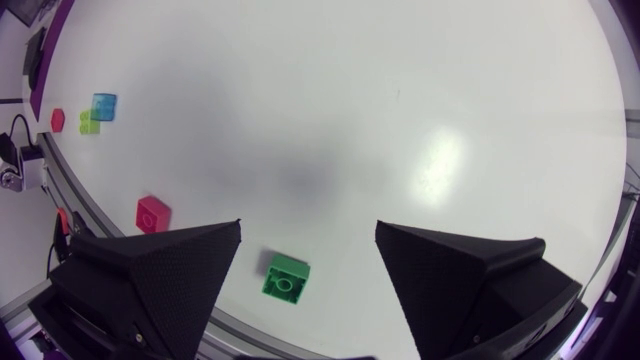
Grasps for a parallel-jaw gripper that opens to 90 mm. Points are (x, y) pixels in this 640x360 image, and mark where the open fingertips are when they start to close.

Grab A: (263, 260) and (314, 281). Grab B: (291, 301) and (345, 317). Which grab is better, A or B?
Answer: A

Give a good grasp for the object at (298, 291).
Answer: [[258, 264], [317, 284]]

